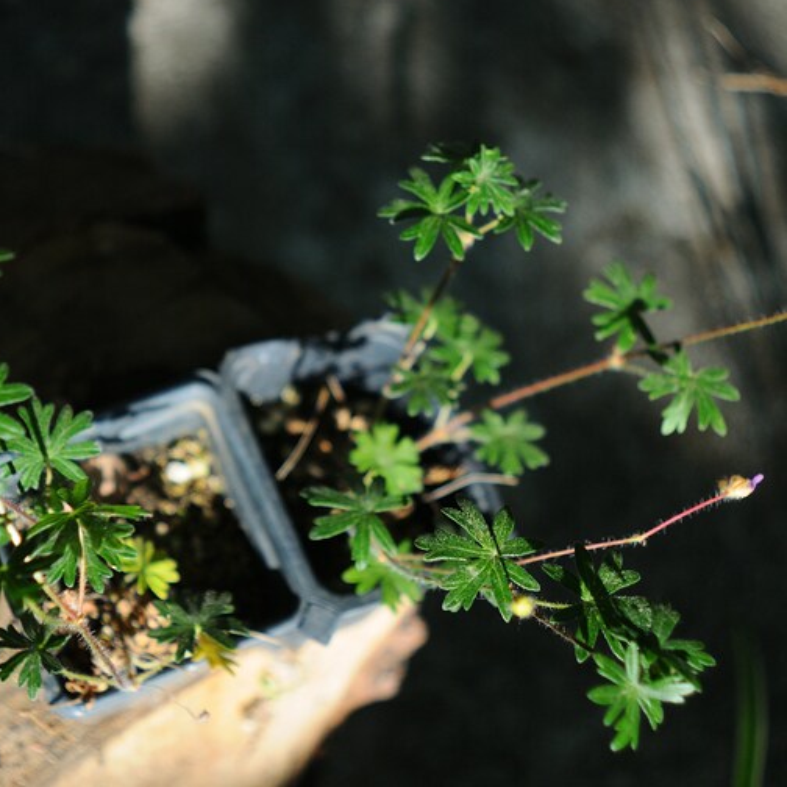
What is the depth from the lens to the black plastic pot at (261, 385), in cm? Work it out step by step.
Opposite edges: (277, 339), (325, 641)
Physical span across the view ≈ 10.9 cm
Apparent span = √((325 - 277)² + (641 - 339)²) = 306 px
Focal length ≈ 1970 px
Depth = focal length × physical span / apparent span = 1970 × 10.9 / 306 = 70.2 cm
